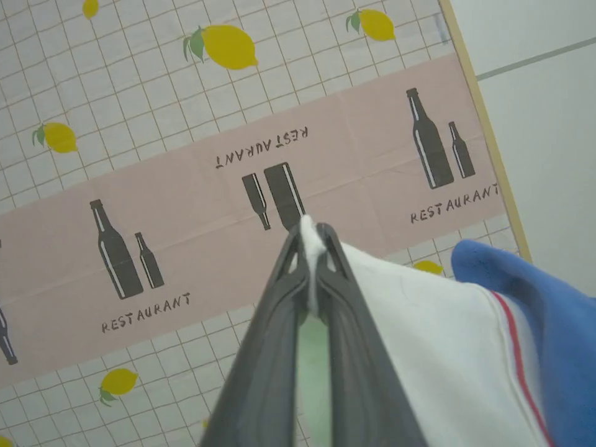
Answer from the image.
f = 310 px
| the spot at (26, 37) to the desk seen at (163, 185) dist | 14.2 inches |
| camera-to-desk seen at (163, 185) distance | 20.8 inches |
| z offset the spot at (511, 87) from the spot at (46, 177) | 7.6 inches |
| the spot at (269, 132) / the spot at (287, 48) distance | 5.9 inches |
